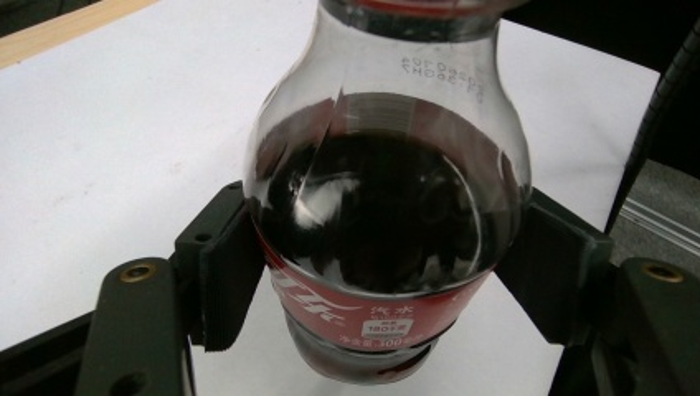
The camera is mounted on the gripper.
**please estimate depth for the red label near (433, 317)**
Approx. 3.2in.

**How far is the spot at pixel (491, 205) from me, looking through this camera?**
Approx. 2.8in.

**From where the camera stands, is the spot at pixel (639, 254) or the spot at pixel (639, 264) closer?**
The spot at pixel (639, 264).

